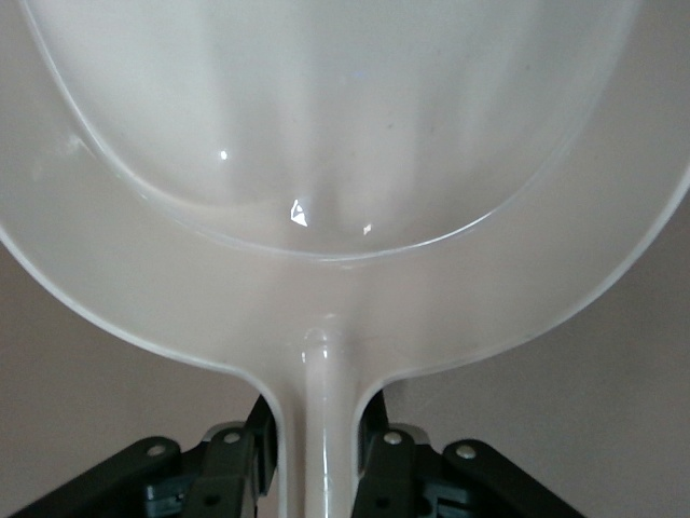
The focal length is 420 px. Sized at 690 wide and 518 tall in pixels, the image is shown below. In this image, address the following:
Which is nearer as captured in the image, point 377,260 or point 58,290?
point 58,290

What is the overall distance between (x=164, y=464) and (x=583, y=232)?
0.14 meters

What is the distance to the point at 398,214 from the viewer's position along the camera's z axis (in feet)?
0.57

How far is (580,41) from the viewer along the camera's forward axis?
0.14m

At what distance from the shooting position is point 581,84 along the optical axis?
0.482ft

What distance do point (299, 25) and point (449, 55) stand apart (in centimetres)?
5.5

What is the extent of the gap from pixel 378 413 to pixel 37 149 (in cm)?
14.5

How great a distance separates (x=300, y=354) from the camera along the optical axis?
14.9cm

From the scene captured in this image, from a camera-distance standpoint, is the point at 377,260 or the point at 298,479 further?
the point at 377,260

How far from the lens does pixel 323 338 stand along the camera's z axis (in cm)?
15.3

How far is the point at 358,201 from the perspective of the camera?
0.17m

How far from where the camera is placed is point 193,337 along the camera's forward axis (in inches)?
5.66

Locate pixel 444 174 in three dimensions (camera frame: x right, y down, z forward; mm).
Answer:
(39, -36, 168)

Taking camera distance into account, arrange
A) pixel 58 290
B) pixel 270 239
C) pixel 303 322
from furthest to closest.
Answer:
pixel 270 239
pixel 303 322
pixel 58 290

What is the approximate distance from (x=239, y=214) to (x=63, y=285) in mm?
71

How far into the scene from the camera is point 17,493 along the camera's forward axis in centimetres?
29.2

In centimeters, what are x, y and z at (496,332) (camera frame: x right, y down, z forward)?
(5.0, 2.3, 14.0)

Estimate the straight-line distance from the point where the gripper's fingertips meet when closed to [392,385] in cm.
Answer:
5.8

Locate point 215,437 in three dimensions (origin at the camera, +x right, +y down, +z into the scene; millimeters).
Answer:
(-38, 50, 118)

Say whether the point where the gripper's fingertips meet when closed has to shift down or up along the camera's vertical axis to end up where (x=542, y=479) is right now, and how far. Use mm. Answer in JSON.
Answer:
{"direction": "down", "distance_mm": 56}

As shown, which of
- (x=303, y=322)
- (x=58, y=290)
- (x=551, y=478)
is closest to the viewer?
(x=58, y=290)

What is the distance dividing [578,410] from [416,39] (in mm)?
187

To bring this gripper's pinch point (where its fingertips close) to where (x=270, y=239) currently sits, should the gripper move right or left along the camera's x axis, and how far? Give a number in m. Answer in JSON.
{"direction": "left", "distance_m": 0.024}

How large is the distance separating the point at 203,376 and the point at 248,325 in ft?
0.30

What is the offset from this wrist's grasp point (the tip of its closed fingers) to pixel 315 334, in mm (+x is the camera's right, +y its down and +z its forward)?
(-2, -36, -9)

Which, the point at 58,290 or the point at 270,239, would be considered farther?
the point at 270,239

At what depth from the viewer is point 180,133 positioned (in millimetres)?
166
